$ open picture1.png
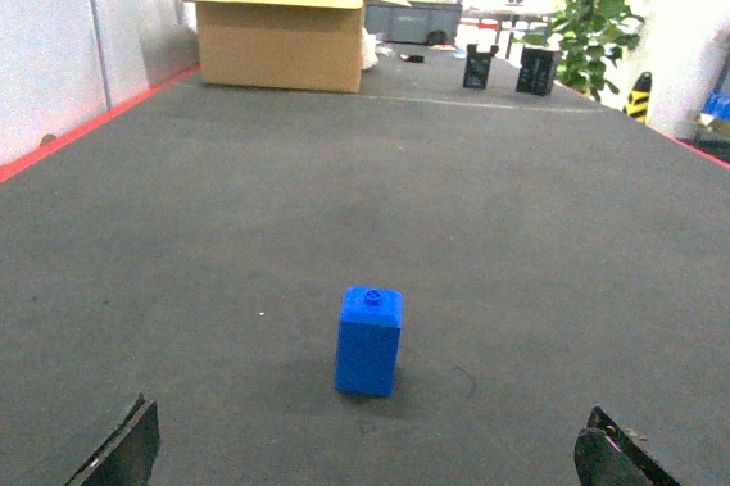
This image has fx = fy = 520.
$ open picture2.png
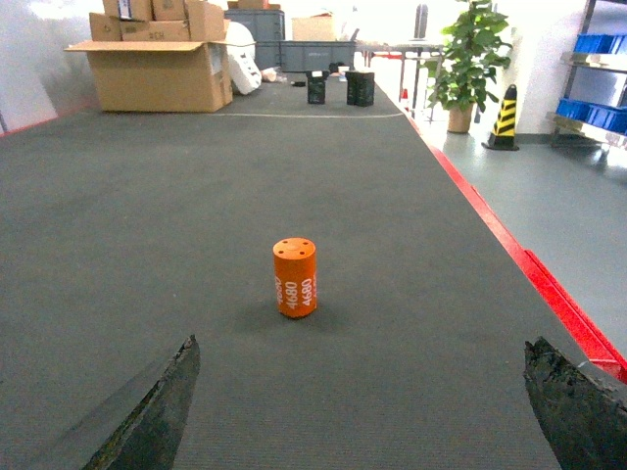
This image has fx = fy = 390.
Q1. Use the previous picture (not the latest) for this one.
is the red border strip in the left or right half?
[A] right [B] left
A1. [B] left

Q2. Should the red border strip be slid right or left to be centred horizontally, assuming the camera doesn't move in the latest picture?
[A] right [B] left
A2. [B] left

